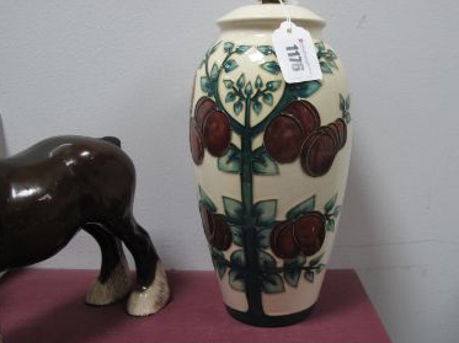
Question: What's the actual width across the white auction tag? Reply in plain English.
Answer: About 31mm.

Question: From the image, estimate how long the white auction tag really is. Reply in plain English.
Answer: I'd put the white auction tag at 50mm.

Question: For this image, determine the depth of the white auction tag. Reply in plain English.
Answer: It's roughly 590mm from the lens.

